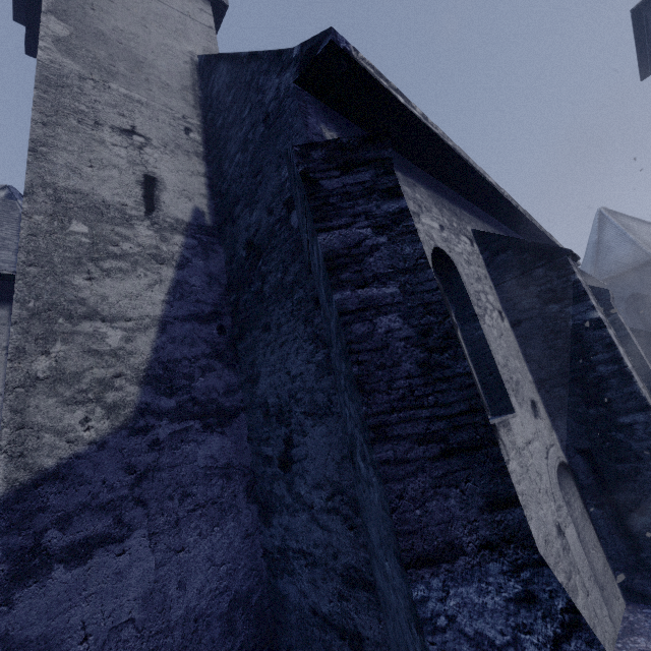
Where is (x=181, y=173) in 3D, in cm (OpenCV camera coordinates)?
(-243, -257, 549)

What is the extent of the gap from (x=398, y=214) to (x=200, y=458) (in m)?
3.59

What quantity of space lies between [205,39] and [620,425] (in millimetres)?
11026

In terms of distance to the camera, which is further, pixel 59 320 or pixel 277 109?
pixel 277 109

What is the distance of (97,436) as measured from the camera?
341 cm

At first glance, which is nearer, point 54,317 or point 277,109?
point 54,317

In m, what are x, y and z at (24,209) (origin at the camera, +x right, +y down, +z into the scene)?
(-3.52, -1.36, 3.81)

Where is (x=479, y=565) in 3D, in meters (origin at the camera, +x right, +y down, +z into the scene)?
(0.69, 1.07, 1.45)

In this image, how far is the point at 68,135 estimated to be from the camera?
177 inches

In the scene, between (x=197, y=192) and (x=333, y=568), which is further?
(x=197, y=192)

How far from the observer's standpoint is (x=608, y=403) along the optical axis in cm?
486

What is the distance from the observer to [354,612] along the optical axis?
287cm

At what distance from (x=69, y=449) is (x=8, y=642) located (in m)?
1.44

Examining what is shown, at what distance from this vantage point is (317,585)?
325cm

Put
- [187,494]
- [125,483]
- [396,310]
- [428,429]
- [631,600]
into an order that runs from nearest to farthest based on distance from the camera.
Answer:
[428,429] < [396,310] < [125,483] < [187,494] < [631,600]

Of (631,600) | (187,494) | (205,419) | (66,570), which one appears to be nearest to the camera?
(66,570)

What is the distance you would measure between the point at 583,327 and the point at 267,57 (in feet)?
20.3

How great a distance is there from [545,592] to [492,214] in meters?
8.15

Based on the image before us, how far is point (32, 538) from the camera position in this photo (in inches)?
112

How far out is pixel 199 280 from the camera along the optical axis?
4918 mm

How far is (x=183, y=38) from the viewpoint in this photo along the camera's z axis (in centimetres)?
696

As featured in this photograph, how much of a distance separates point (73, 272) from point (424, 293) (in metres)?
4.11

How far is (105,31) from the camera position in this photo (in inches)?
222
